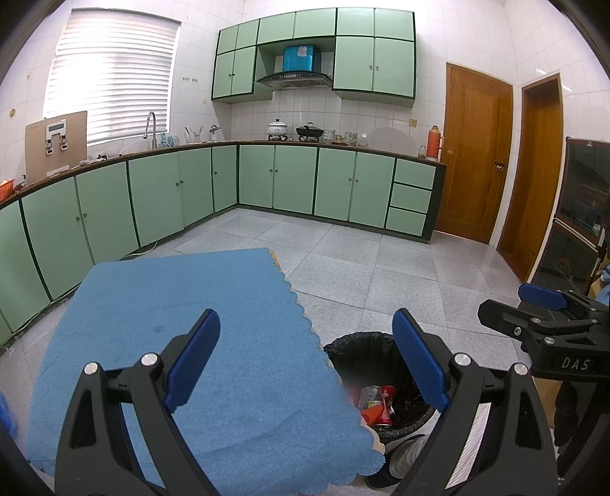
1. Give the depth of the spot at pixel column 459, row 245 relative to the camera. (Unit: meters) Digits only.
2.09
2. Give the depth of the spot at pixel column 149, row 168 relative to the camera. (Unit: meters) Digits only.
1.37
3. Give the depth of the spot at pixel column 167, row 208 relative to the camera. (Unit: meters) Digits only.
1.65
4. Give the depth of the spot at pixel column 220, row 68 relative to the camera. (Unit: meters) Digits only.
2.07
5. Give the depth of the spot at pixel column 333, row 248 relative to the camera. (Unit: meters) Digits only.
1.82
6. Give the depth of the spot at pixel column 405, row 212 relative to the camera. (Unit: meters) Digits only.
2.00
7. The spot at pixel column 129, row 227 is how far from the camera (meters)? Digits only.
1.34
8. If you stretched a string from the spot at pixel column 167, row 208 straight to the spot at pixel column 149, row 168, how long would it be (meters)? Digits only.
0.39
